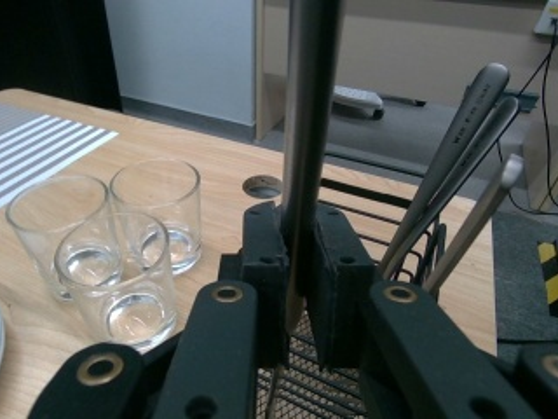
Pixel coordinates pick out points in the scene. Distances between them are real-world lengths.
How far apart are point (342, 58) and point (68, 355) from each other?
1.396 m

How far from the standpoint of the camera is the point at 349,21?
4.404 ft

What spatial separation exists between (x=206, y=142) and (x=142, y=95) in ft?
5.072

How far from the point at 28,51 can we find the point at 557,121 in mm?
1974

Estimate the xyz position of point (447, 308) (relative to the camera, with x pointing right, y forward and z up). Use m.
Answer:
(0.141, 0.327, -0.083)

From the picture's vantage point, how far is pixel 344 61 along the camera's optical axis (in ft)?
4.704

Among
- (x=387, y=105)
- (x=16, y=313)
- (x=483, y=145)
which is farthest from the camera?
(x=387, y=105)

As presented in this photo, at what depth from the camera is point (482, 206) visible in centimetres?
10.0

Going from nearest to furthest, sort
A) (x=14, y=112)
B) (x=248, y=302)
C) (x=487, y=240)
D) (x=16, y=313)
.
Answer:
(x=248, y=302)
(x=16, y=313)
(x=487, y=240)
(x=14, y=112)

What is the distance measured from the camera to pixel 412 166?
1645 millimetres

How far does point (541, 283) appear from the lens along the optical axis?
116.1cm

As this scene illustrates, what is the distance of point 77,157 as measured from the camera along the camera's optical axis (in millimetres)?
483

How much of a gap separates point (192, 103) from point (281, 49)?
528 mm

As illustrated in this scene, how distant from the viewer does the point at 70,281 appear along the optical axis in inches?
8.62

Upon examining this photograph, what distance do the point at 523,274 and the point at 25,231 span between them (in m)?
1.323

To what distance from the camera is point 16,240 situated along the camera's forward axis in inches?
14.14

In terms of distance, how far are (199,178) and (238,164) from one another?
18.5 centimetres

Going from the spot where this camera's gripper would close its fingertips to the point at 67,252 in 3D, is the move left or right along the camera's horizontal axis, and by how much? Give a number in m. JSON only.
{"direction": "left", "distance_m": 0.144}

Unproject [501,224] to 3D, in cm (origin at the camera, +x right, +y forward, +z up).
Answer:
(77.8, 137.1, -5.2)

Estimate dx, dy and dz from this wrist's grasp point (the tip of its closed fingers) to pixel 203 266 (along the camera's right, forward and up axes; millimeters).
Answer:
(-73, 236, -46)

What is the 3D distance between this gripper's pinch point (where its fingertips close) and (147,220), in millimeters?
187

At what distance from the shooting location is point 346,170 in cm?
49.2

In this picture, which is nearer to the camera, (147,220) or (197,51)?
(147,220)

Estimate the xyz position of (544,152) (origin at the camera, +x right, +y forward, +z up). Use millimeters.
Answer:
(982, 1452, 210)

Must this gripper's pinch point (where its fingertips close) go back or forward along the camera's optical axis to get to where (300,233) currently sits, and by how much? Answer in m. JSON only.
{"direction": "back", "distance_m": 0.026}

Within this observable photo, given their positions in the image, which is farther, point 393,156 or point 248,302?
point 393,156
